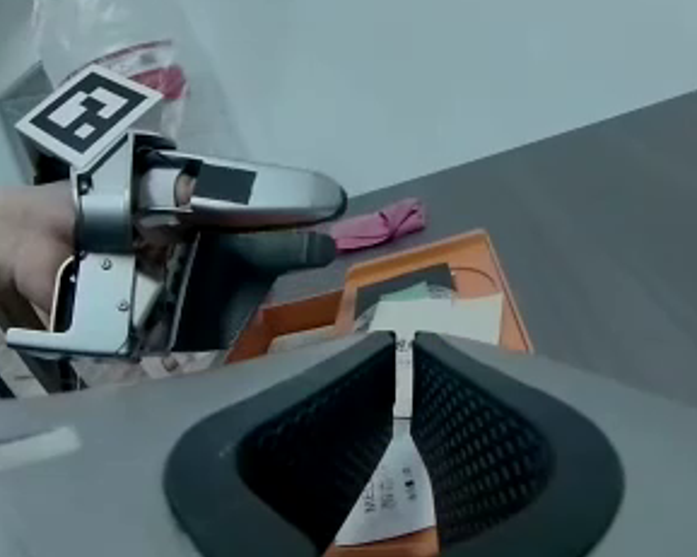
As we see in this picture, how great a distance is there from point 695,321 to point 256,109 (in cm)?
74.8

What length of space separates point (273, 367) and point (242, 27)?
720mm

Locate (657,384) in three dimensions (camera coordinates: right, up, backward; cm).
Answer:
(19.6, -8.6, -19.9)

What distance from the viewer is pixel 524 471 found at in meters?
0.067

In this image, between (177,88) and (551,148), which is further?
(551,148)

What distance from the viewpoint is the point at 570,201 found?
0.410 m

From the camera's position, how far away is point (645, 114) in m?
0.502

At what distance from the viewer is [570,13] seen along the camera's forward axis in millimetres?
460

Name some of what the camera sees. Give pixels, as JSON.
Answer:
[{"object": "small white packet", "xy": [384, 488]}]

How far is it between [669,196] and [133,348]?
0.498 m

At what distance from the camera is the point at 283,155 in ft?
2.373

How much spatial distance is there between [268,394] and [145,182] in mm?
144

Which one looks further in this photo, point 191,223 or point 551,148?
point 551,148

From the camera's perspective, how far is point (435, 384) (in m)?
0.101

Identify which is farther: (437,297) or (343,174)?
(343,174)

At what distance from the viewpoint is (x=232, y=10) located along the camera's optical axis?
1.873ft

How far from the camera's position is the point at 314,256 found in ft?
0.739

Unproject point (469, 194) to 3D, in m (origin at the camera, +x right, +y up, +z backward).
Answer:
(0.192, 0.130, -0.553)
